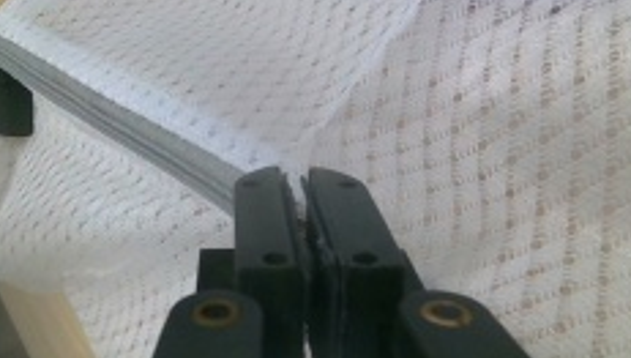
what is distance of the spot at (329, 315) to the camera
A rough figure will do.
~8 cm
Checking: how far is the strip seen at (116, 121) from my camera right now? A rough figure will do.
~16 cm
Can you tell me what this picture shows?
A close-up of black gripper jaws over white fabric patterned with small holes, with a grey band running diagonally in from the upper left.
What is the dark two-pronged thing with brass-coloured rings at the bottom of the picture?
A robot gripper's jaws
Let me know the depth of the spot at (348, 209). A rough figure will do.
~9 cm
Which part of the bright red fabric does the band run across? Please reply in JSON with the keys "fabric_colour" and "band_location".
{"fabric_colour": "white, not red", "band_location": "diagonally across the left side, from the upper left towards the middle"}
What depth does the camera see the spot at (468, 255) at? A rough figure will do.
~14 cm
